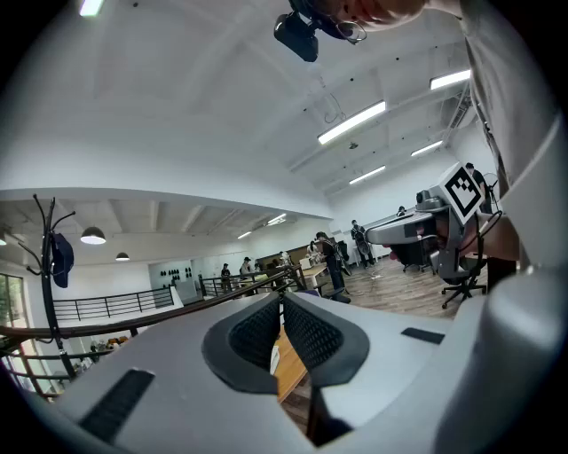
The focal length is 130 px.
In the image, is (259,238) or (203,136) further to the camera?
(259,238)

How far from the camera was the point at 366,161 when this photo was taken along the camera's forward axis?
3.71m

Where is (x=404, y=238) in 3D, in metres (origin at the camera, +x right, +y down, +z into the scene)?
(0.164, 0.014, 0.143)

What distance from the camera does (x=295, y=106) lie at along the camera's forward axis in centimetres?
187.5

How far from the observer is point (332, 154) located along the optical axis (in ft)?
10.48

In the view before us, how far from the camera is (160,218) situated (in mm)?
3696

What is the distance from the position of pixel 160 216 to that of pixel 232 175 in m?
3.88

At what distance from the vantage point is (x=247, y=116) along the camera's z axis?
6.132 feet

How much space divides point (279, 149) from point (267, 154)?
0.31 metres

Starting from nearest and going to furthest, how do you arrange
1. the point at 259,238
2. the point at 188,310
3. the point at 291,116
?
the point at 188,310 → the point at 291,116 → the point at 259,238

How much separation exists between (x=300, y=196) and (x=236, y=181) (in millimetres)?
1871

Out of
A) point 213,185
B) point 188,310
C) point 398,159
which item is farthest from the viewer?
point 398,159

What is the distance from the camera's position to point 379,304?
179.3 centimetres

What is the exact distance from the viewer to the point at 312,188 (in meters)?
4.22

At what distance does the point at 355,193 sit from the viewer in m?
4.59

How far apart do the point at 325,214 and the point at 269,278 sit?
322.6cm

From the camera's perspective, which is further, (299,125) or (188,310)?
(299,125)

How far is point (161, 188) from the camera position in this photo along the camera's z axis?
3.432ft

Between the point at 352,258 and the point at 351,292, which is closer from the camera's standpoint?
the point at 351,292

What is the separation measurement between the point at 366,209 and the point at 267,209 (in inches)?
154.20

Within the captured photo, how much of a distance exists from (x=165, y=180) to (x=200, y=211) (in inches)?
127.94

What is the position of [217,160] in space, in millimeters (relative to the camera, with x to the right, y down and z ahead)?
(-921, -971, 1693)

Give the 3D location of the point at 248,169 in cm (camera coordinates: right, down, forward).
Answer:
(-56.5, -98.6, 214.0)
